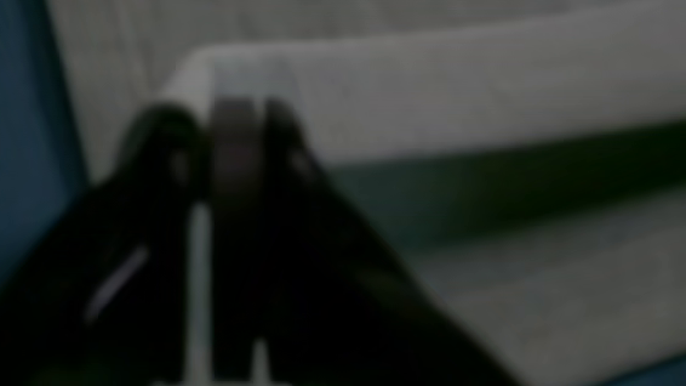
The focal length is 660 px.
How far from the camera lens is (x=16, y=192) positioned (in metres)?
0.16

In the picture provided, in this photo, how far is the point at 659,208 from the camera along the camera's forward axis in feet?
0.71

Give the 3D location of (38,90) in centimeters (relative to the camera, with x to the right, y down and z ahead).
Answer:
(-8.2, -2.8, 16.6)

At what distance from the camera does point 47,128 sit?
165 millimetres

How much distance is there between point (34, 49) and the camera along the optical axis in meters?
0.17

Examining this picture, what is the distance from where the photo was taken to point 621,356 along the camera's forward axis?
20.6cm

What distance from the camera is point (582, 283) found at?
203mm

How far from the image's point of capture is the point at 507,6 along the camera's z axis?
21.5cm

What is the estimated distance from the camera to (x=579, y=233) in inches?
8.03

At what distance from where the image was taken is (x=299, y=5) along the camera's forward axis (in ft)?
0.63
